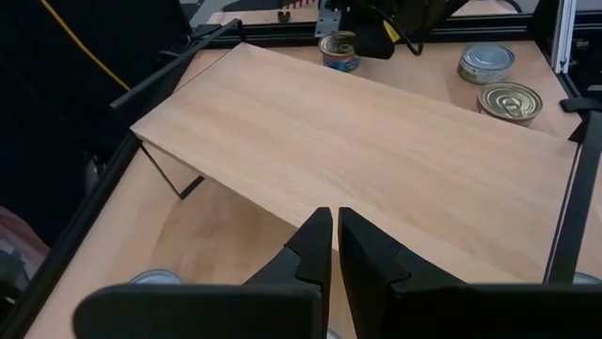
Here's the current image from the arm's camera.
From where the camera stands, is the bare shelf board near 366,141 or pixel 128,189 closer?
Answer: The bare shelf board near 366,141
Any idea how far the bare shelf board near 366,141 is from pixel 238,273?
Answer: 9.1 inches
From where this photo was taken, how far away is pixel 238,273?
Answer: 15.2 inches
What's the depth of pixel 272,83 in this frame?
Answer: 14.6 inches
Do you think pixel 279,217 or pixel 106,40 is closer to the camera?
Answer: Pixel 279,217
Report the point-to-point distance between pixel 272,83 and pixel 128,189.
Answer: 12.0 inches
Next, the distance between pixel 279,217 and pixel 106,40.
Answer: 65.4 inches
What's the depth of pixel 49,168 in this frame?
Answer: 52.4 inches
